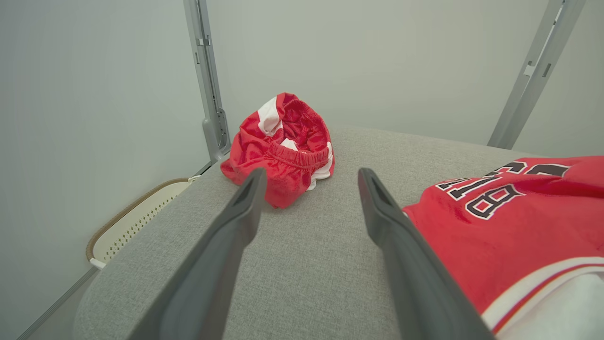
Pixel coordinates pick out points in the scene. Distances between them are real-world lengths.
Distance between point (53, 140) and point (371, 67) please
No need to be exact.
78 cm

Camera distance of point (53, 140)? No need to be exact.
41 cm

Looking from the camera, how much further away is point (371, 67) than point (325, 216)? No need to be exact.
43 cm

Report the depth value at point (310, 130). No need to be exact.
39 cm

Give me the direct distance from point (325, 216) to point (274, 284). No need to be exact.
9 cm

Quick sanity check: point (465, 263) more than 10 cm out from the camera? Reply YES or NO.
YES

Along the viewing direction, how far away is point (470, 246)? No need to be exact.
19 cm

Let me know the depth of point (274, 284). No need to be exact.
21 cm

